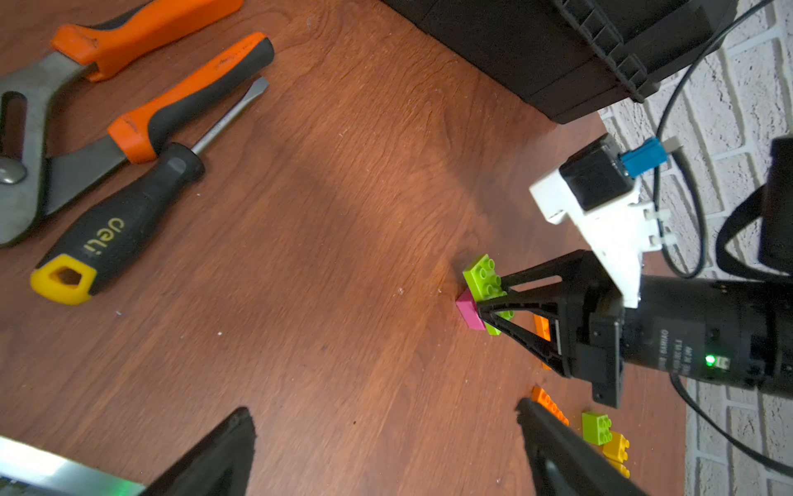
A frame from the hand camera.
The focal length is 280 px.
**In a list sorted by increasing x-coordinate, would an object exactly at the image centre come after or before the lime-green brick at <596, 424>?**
Before.

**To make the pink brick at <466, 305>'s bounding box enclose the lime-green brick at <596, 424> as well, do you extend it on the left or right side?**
Right.

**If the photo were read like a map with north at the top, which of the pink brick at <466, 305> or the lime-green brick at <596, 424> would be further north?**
The pink brick.

